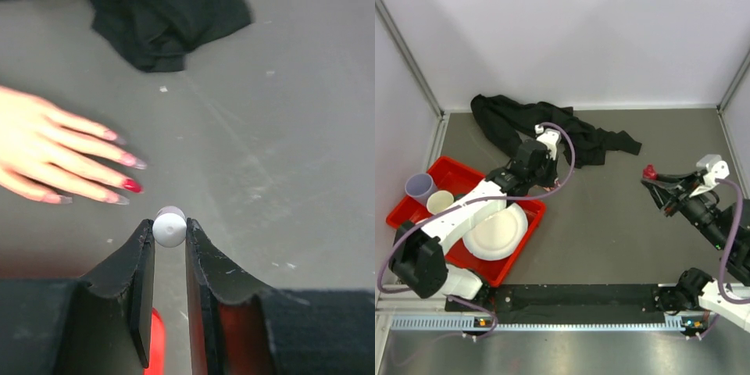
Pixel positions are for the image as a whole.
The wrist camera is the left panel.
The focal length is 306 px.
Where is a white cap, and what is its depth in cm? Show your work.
Position in the image: (169, 225)
Endpoints: (152, 226), (186, 226)
Size in pixels = 186 − 152 = 34 px
Actual size ≈ 1.5 cm
Distance = focal length × actual size / size in pixels = 306 × 1.5 / 34 = 13.5 cm
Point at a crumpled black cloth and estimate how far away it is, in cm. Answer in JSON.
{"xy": [164, 31], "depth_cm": 28.0}
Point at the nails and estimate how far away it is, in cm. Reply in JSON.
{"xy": [131, 186], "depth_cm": 29.3}
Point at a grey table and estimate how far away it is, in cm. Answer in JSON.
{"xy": [304, 155], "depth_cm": 31.7}
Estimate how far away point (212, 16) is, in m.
0.290
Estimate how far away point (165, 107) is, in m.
0.308
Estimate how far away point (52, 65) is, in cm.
30.1
